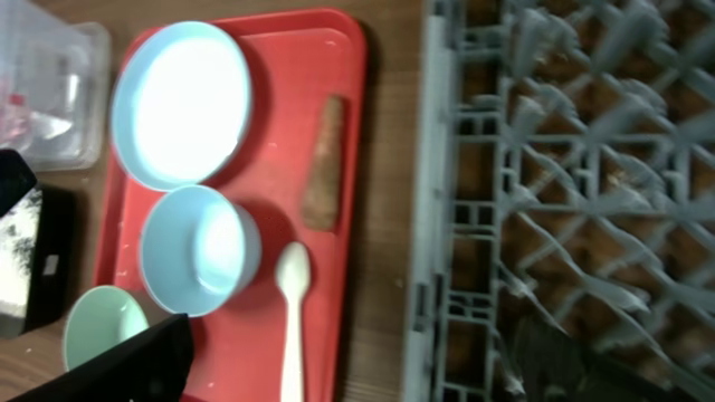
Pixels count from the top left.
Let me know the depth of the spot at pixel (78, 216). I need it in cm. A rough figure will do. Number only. 45
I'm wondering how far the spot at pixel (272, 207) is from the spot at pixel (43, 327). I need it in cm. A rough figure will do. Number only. 36
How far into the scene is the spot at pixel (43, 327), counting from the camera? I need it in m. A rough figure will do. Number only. 0.45
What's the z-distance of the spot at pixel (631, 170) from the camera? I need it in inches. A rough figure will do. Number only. 10
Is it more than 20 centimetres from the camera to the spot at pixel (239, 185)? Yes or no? Yes.
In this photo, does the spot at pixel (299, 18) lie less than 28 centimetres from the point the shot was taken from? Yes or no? No.
